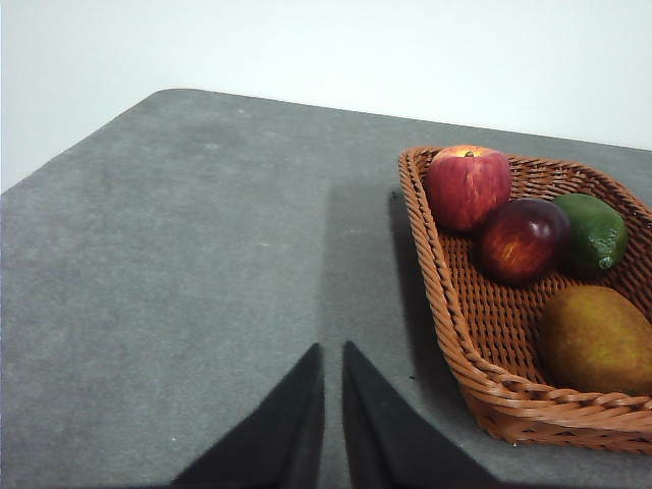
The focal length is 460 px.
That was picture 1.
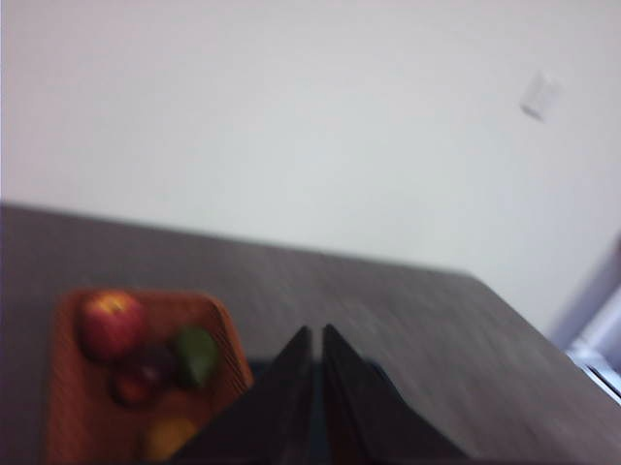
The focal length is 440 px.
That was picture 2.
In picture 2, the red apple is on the left.
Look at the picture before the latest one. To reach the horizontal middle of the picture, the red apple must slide left.
